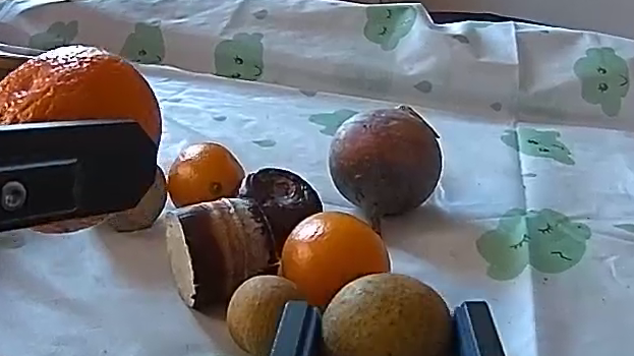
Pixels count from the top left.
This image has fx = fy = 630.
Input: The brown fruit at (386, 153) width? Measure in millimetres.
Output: 49 mm
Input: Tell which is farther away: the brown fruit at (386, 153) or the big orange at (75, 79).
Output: the brown fruit
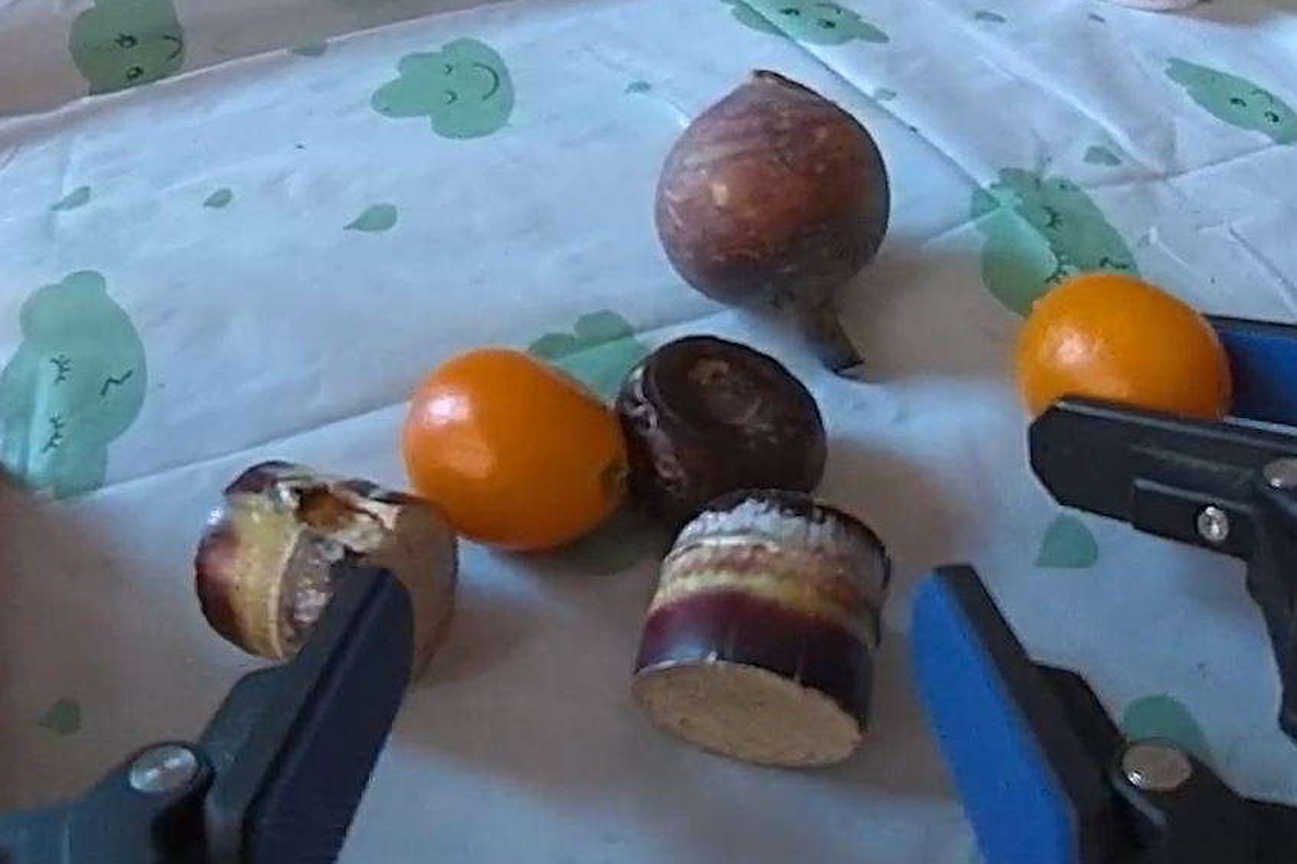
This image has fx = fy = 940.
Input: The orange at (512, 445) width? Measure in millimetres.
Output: 36 mm
